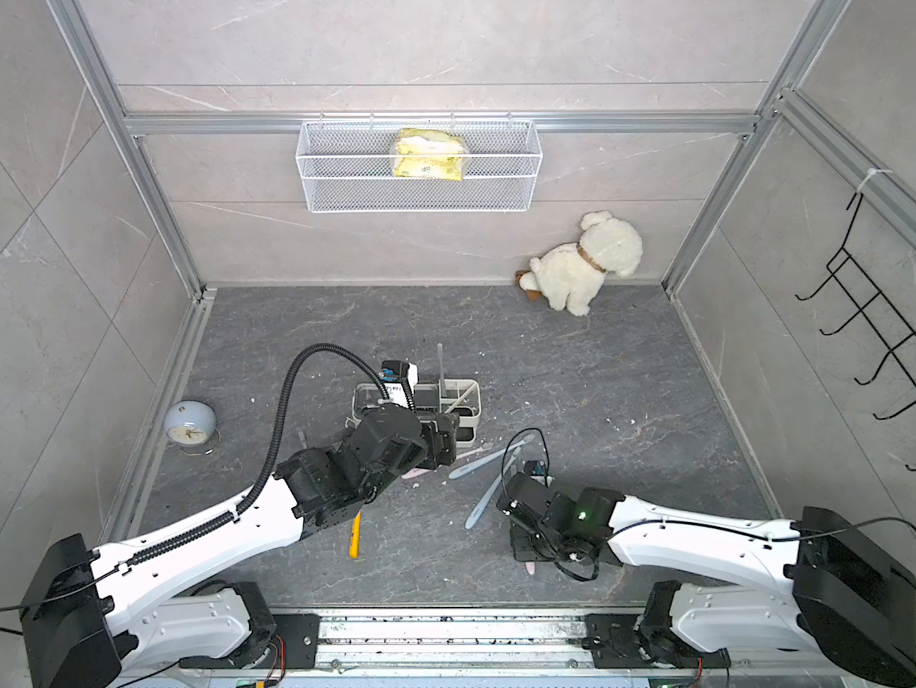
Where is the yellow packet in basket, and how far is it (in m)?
(422, 151), 0.891 m
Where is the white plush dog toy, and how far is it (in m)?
(571, 275), 1.113 m
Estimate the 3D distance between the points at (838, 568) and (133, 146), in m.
1.20
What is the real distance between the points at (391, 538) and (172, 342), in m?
0.71
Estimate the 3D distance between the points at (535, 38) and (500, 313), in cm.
56.7
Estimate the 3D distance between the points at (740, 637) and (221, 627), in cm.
59.4
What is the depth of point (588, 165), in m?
1.02
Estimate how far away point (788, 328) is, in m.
0.92
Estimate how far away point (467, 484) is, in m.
0.91
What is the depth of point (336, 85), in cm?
89.3
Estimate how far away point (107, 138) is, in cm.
92.3
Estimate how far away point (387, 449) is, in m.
0.55
